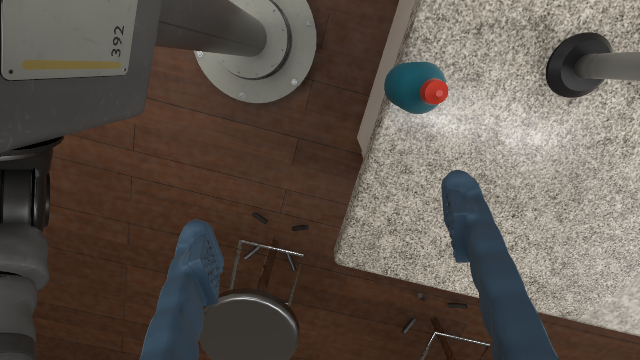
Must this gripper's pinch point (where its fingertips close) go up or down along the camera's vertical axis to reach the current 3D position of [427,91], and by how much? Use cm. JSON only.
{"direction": "up", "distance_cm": 12.9}

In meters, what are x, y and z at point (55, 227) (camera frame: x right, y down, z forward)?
(-1.463, 0.263, 1.730)

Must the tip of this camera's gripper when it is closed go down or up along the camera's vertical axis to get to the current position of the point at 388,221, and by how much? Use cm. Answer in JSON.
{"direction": "down", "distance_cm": 5.9}

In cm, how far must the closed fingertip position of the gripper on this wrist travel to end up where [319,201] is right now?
146.9

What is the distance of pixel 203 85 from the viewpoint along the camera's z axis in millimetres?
1454

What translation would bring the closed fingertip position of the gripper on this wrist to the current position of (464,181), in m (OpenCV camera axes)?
(0.066, -0.022, -0.024)

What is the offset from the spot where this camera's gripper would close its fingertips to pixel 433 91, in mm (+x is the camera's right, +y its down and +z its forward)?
(131, -127, 195)

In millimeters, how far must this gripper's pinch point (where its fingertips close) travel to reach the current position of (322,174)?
1416

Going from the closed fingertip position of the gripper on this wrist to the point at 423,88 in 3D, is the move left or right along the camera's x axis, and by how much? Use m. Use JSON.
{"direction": "right", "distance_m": 0.123}

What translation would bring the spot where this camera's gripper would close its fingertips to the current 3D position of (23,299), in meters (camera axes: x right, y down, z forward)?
(-0.266, 0.083, 0.101)

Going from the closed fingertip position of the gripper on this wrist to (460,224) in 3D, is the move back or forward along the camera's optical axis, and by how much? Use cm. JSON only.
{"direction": "back", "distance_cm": 4.4}

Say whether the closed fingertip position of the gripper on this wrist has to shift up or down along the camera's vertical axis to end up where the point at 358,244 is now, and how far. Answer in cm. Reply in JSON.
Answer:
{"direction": "down", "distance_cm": 10.9}

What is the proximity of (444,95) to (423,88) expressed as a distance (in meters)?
0.03

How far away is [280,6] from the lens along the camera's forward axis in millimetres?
1294

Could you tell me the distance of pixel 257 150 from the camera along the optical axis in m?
1.55

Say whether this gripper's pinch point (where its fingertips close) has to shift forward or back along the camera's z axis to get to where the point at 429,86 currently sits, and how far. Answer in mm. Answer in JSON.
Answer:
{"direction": "forward", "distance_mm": 199}

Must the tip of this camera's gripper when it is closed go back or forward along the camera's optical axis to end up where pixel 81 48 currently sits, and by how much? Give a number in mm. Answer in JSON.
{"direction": "forward", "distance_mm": 129}

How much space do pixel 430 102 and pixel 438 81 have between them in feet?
0.08

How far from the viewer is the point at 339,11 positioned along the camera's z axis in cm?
133.7

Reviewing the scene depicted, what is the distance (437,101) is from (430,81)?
2.6cm
